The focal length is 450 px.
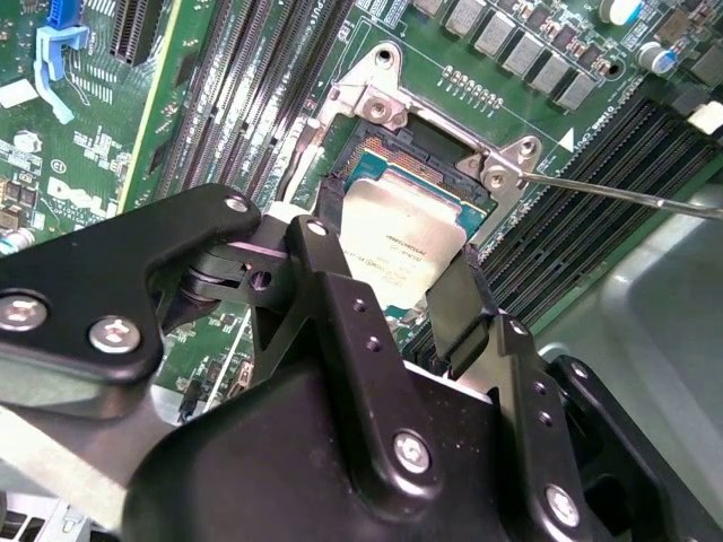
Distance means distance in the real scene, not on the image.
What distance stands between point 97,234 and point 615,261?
17.8 centimetres

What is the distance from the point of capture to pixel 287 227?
115 millimetres

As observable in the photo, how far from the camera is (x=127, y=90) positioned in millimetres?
141

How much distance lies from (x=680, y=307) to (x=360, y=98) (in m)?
0.128

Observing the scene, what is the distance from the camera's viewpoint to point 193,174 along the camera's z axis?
6.08 inches

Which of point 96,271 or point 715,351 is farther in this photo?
point 715,351

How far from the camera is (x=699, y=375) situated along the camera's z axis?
0.136 metres

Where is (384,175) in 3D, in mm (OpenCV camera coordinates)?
(8, -30, 142)

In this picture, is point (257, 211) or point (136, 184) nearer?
point (257, 211)

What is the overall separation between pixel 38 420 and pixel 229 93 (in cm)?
11.1

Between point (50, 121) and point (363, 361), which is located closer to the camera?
point (363, 361)

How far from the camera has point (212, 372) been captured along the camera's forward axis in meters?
0.220

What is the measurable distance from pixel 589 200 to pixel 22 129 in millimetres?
196

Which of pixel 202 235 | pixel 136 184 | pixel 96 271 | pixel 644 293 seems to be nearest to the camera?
pixel 96 271

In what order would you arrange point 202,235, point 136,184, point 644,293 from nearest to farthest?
point 202,235, point 136,184, point 644,293

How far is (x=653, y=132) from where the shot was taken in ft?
0.461

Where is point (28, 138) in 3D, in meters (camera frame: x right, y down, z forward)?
(-0.114, -0.045, 0.151)

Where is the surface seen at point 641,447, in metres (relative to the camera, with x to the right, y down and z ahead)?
(0.061, 0.039, 0.095)

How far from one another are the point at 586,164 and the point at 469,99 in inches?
1.77

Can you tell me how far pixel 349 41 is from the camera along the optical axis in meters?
0.131

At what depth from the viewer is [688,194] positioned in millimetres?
160

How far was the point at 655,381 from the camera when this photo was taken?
0.481ft

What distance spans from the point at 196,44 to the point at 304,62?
0.031 meters
